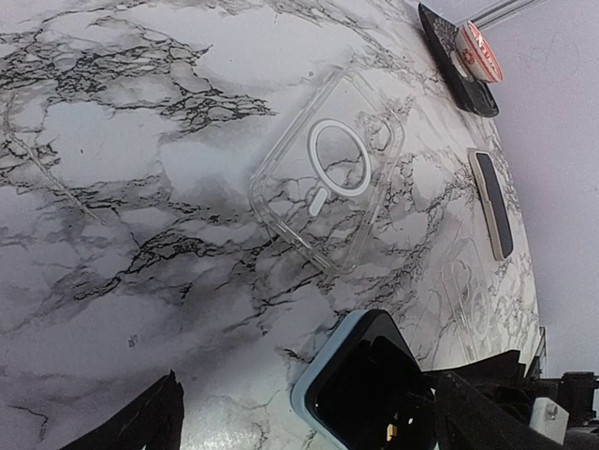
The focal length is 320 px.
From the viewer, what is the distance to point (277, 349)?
0.150 m

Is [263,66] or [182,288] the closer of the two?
[182,288]

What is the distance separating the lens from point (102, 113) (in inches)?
4.60

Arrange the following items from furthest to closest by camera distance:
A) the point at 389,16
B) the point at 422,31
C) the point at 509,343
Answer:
the point at 422,31
the point at 509,343
the point at 389,16

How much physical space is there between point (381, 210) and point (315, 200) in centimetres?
6.2

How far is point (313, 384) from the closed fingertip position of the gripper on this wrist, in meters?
0.054

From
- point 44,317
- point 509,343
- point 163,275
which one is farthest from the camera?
point 509,343

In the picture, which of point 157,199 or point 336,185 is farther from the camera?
point 336,185

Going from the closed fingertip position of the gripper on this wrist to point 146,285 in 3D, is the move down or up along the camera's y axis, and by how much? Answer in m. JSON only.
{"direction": "up", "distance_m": 0.031}

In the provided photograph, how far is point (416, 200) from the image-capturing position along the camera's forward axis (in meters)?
0.259

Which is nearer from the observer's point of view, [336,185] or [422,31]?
[336,185]

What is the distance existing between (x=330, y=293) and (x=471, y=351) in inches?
8.07

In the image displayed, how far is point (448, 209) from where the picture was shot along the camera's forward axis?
0.297m

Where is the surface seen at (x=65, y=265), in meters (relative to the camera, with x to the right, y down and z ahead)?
(-0.093, 0.013, 0.099)

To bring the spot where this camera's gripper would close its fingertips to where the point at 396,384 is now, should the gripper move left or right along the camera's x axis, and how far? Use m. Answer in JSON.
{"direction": "right", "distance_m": 0.054}

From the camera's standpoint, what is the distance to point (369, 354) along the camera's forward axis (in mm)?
161

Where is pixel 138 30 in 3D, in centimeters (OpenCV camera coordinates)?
(-9.1, -11.0, 13.2)

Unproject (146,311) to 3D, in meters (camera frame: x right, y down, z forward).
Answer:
(-0.065, 0.033, 0.116)

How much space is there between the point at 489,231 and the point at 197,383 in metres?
0.384

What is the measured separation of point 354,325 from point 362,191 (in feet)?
0.304

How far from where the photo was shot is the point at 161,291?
122 millimetres

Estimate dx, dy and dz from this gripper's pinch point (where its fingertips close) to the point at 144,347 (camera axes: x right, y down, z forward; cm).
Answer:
(-6.7, -0.6, 1.9)

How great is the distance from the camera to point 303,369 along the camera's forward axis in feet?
0.514

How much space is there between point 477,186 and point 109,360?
1.387ft

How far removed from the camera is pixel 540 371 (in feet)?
1.604

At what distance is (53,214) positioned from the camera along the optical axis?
98 millimetres

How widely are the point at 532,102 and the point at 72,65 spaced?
0.764 metres
